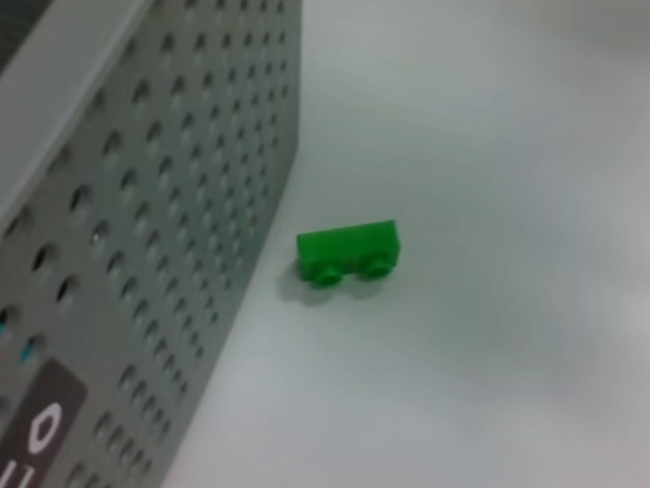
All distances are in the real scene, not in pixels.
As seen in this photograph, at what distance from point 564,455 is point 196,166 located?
0.460 feet

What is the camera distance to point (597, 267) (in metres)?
0.26

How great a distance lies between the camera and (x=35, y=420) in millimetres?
121

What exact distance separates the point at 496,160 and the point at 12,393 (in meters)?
0.20

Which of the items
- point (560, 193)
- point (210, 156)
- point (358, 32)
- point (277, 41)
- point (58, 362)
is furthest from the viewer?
point (358, 32)

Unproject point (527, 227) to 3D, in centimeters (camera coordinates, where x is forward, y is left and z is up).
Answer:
(26.3, -6.7, 0.6)

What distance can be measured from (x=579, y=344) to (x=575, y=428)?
26 millimetres

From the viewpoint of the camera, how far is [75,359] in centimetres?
12.8

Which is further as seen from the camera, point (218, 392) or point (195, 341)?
point (218, 392)

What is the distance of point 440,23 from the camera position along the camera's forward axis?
0.995 feet

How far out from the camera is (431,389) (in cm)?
23.6

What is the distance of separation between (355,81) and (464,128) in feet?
0.14

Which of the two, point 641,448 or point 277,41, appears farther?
point 641,448

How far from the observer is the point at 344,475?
224 millimetres

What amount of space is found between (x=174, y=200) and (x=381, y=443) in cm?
11.2

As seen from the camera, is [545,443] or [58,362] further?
[545,443]

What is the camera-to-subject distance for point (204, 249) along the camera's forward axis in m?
0.18

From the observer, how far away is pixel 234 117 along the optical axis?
17.3 cm

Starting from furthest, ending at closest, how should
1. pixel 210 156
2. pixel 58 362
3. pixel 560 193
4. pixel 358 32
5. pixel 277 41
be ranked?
pixel 358 32, pixel 560 193, pixel 277 41, pixel 210 156, pixel 58 362

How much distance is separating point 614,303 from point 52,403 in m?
0.18

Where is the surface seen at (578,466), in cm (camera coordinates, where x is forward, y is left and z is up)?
(22.6, -7.2, -6.4)

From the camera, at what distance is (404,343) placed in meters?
0.24

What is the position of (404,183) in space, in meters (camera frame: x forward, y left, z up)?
(0.270, -0.027, 0.021)
